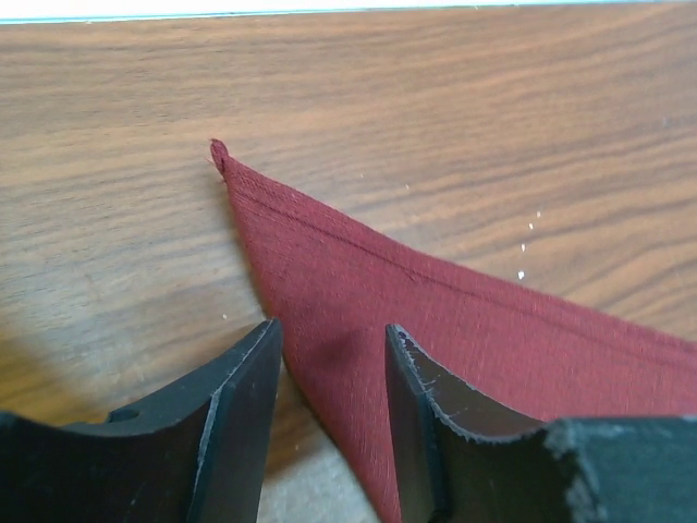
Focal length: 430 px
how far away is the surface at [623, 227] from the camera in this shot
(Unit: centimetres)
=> ~23.6 centimetres
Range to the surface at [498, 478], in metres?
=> ~0.046 metres
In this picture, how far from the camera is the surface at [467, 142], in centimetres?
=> ~21.1 centimetres
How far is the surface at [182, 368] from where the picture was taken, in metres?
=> ~0.153 metres
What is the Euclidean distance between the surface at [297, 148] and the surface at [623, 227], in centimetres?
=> ~18.6 centimetres
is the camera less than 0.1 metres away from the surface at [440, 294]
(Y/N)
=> N
